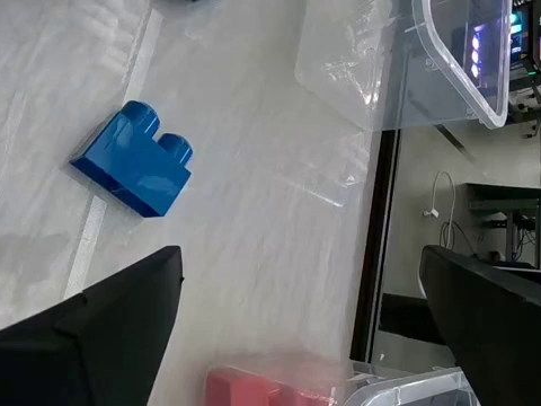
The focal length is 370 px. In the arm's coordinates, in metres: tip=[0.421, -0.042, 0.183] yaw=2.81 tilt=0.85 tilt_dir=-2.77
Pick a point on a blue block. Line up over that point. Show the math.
Blue block: at (135, 158)
Going straight down, the gripper lands at: (101, 261)
Gap right in the image ≈ 0.006 m
Gap up in the image ≈ 0.066 m
Image right, in the arm's axes = (cos(yaw), sin(yaw)) = (cos(2.81), sin(2.81)) = (-0.946, 0.326)
Image up, in the arm's axes = (-sin(yaw), cos(yaw)) = (-0.326, -0.946)
Move = gap right × image right + gap up × image up = 0.006 × (-0.946, 0.326) + 0.066 × (-0.326, -0.946) = (-0.027, -0.060) m
Target = tip + move = (0.421, -0.042) + (-0.027, -0.060) = (0.394, -0.102) m
Distance to move = √((-0.027)² + (-0.060)²) = 0.066 m
Lined up before the move (within 0.02 m)? 0.066 ≥ 0.02, so no
